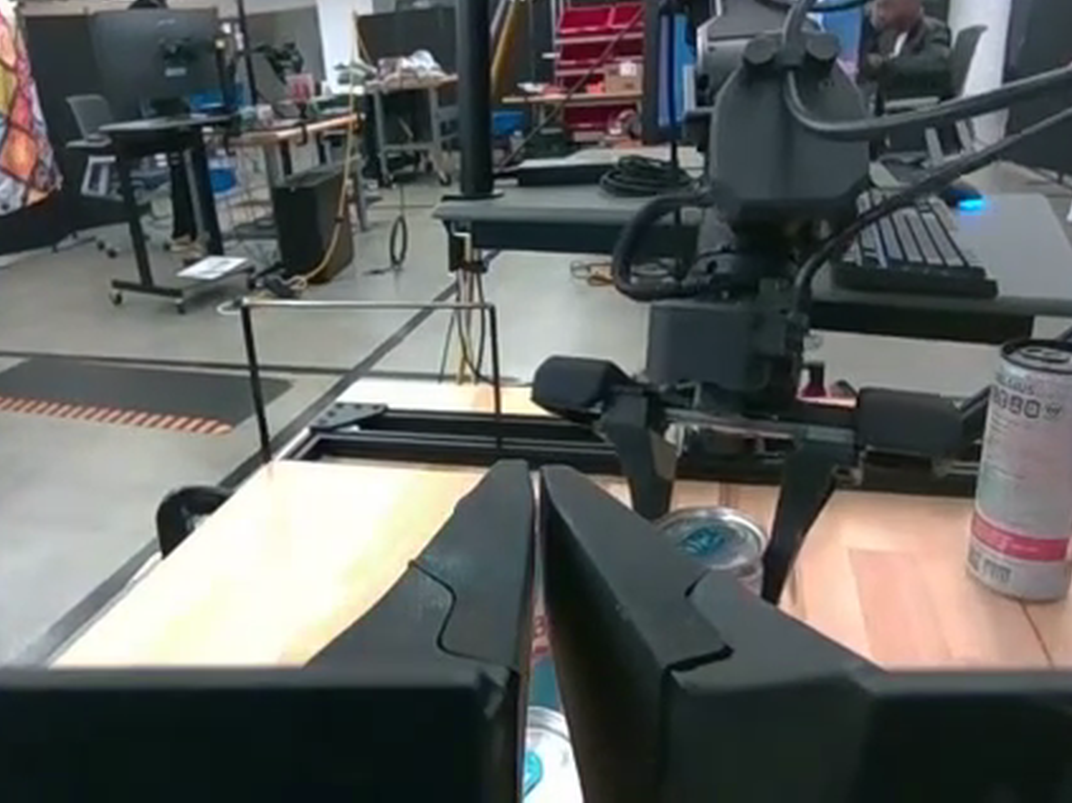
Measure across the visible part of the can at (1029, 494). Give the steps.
True size ≈ 15.8 cm
Edges: (1009, 594), (1060, 343)
Size in pixels = √((1060 − 1009)² + (594 − 343)²) = 256 px
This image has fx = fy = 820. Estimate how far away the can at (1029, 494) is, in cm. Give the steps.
Distance = focal length × true size ÷ size in pixels = 820 × 15.8 ÷ 256 = 50.6 cm
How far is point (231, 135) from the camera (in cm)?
460.9
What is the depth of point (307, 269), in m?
4.655
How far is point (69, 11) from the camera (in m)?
5.339
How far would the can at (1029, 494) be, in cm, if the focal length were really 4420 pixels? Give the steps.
Distance = focal length × true size ÷ size in pixels = 4420 × 15.8 ÷ 256 = 272.8 cm
